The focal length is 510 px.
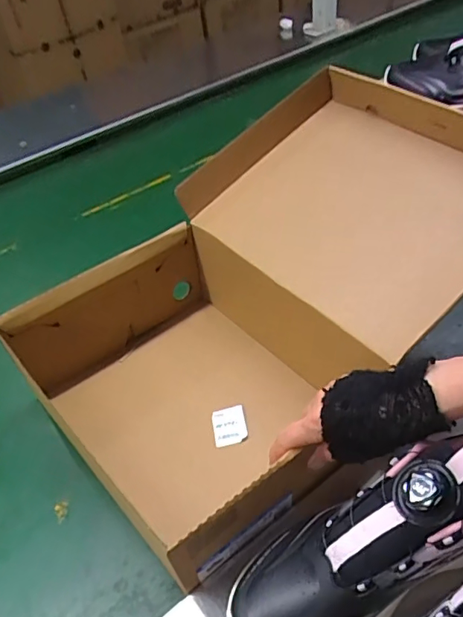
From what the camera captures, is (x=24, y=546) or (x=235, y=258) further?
(x=235, y=258)

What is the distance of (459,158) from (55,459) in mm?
536

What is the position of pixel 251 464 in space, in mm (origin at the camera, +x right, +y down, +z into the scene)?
(21, 162, 511)

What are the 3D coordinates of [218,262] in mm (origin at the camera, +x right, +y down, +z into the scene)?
(-14, -53, 617)

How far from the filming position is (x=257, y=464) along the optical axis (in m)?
0.511

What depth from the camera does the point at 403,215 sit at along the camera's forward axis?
538mm

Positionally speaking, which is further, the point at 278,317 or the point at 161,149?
the point at 161,149

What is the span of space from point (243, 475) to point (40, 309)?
275mm

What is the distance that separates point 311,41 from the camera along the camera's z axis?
121.9cm

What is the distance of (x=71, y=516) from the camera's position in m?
0.497

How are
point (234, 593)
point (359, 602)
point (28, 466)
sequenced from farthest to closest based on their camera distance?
1. point (28, 466)
2. point (234, 593)
3. point (359, 602)

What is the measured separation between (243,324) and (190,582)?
0.319m

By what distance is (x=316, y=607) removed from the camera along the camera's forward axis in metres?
0.326

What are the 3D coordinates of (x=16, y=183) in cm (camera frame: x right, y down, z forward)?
(-38.0, -21.7, 97.7)

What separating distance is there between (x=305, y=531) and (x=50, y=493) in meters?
0.279

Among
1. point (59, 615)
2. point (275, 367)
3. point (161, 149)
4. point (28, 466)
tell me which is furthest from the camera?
point (161, 149)

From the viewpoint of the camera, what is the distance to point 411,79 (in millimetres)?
733

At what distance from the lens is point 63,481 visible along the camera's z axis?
1.708ft

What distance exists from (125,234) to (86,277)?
36.5 centimetres

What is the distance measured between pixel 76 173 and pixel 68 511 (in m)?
0.705

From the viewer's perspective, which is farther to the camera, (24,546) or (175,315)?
(175,315)

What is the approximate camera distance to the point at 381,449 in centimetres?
36.8

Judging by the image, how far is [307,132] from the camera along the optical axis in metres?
0.652
